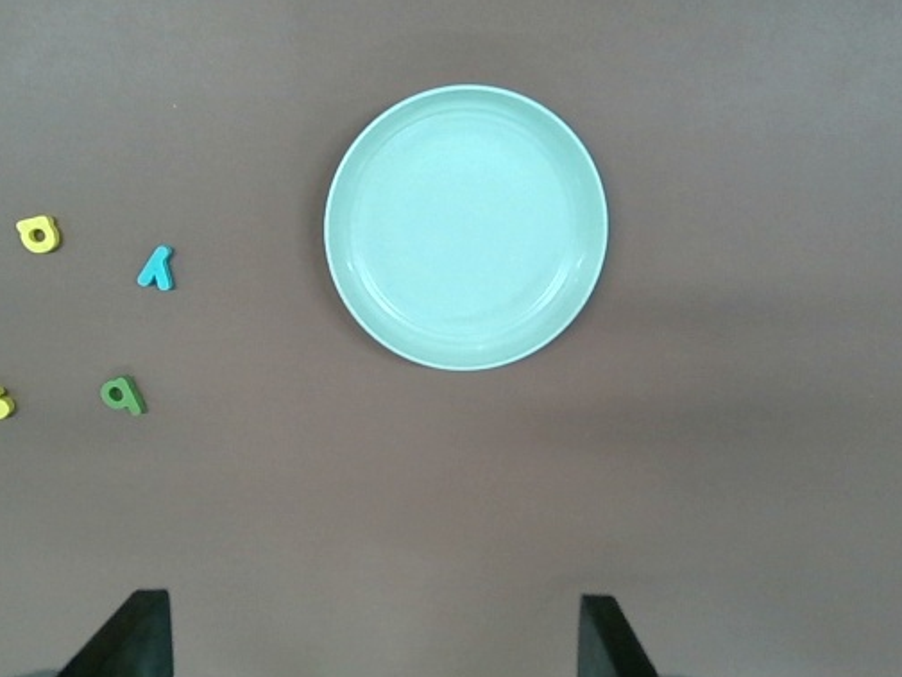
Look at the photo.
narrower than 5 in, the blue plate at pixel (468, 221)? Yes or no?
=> no
